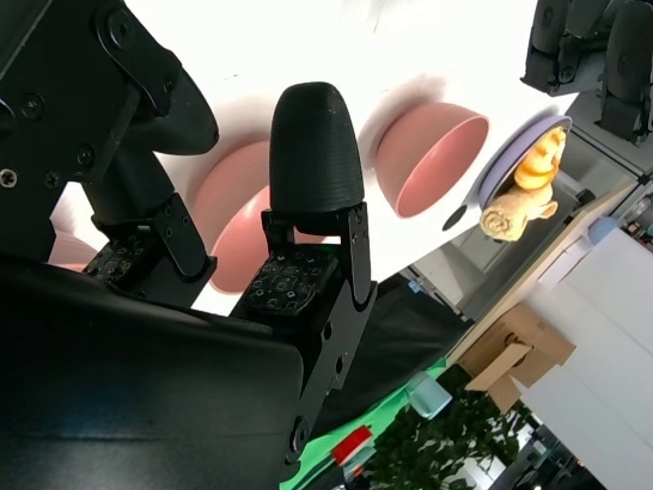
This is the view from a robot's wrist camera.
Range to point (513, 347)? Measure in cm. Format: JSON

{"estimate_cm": 225.9}

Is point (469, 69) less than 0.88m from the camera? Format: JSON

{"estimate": true}

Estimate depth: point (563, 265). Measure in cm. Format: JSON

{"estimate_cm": 222.5}

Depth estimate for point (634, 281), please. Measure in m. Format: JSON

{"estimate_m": 2.130}

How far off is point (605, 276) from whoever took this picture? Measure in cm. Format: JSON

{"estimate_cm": 219.1}

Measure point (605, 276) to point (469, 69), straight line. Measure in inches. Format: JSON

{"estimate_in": 82.6}

